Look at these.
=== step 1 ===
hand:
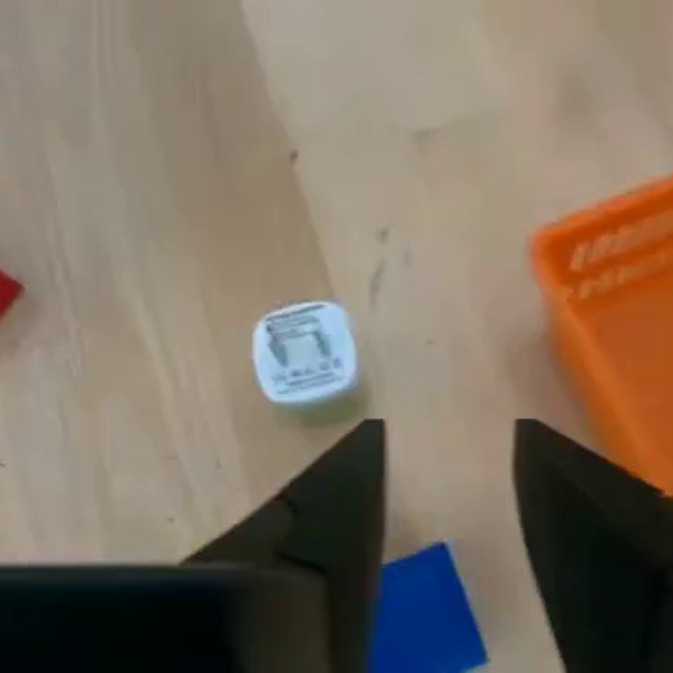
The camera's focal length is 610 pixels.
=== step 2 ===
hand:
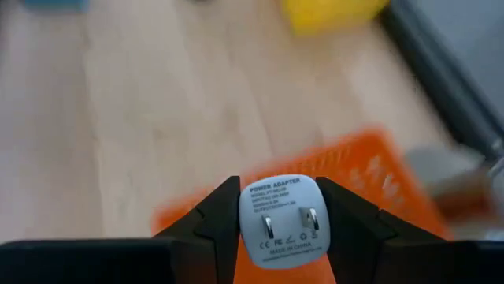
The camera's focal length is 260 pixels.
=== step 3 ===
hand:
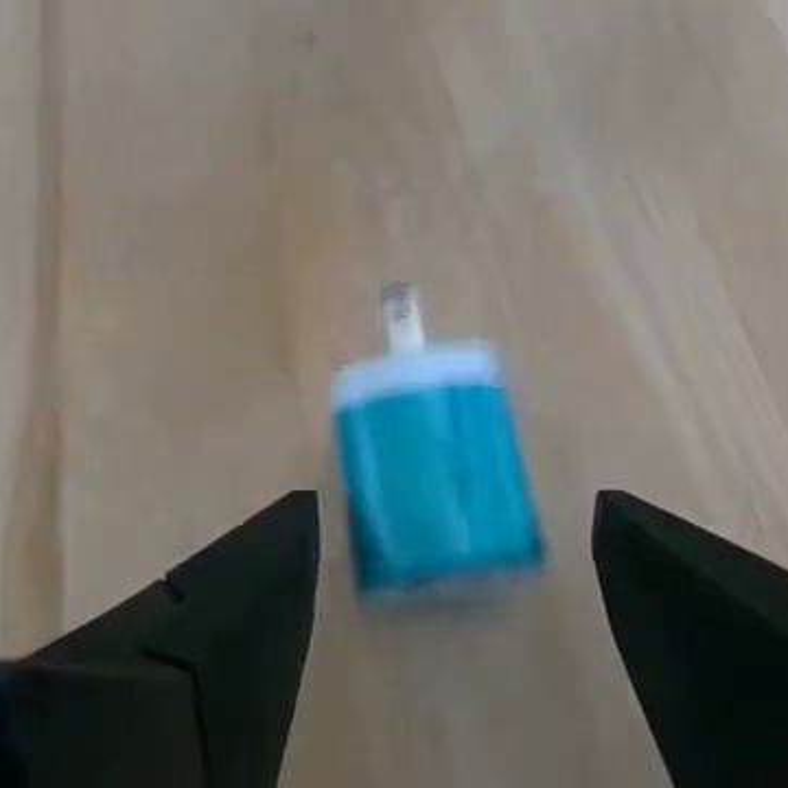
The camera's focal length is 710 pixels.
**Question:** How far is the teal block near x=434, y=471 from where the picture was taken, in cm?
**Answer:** 10.2 centimeters

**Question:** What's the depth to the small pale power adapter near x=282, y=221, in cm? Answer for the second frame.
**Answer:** 8.5 centimeters

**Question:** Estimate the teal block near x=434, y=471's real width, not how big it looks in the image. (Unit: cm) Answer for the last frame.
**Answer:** 2.7 centimeters

